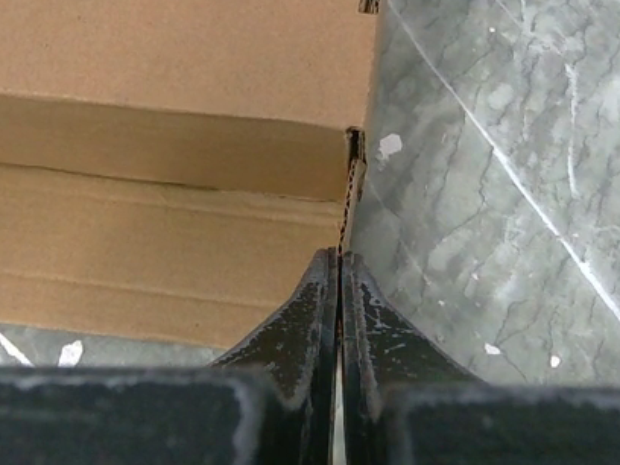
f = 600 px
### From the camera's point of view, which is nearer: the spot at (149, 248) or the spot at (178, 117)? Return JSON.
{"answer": "spot at (178, 117)"}

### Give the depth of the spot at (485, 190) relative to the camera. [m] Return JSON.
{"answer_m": 0.179}

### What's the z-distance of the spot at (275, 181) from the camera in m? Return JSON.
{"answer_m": 0.164}

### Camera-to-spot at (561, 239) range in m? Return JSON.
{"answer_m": 0.174}

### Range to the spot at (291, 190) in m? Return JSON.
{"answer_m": 0.169}

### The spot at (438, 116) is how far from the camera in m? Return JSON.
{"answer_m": 0.187}

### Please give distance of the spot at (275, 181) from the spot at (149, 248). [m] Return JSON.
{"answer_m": 0.043}

